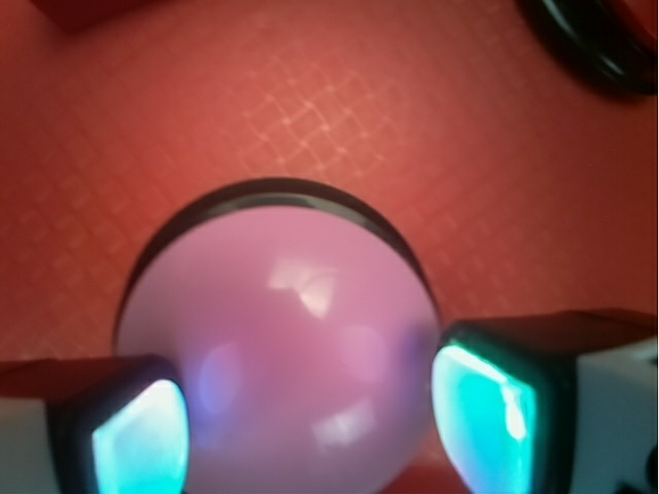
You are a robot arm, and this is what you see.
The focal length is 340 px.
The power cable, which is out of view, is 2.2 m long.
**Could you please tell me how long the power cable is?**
The power cable is 2.2 m long.

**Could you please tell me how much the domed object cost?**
I'm sorry, but the photo can't show what the domed object cost.

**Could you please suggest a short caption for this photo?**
Pink dome between two gripper fingers

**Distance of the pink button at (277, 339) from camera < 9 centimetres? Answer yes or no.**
yes

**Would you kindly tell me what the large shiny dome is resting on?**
The dome is resting on a red surface with a woven-looking pattern.

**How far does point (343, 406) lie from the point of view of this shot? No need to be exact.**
7 centimetres

